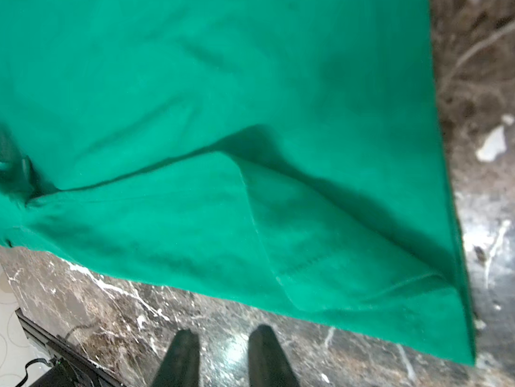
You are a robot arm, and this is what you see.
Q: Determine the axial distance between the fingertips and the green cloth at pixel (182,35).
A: About 11.4 cm.
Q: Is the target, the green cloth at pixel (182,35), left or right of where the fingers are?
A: Left.
